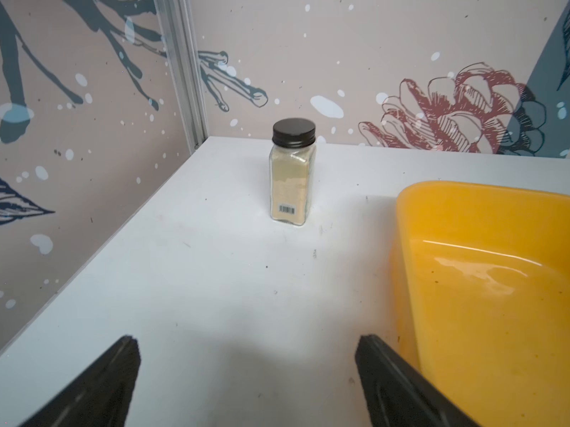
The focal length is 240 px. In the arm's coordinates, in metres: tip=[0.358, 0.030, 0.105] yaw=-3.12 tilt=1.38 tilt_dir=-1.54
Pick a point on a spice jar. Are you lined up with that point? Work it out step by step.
Spice jar: at (293, 173)
Where the gripper would land if it went straight down: (259, 419)
Error right in the image ≈ 0.044 m
Error up in the image ≈ 0.168 m
Image right, in the arm's axes = (cos(yaw), sin(yaw)) = (cos(-3.12), sin(-3.12)) = (-1.000, -0.022)
Image up, in the arm's axes = (-sin(yaw), cos(yaw)) = (0.022, -1.000)
Move = error right · image right + error up · image up = 0.044 · (-1.000, -0.022) + 0.168 · (0.022, -1.000) = (-0.040, -0.169) m
New position = tip + move = (0.358, 0.030) + (-0.040, -0.169) = (0.318, -0.139) m
Distance to move = √((-0.040)² + (-0.169)²) = 0.174 m
Lined up (within 0.02 m)? 0.174 ≥ 0.02, so no
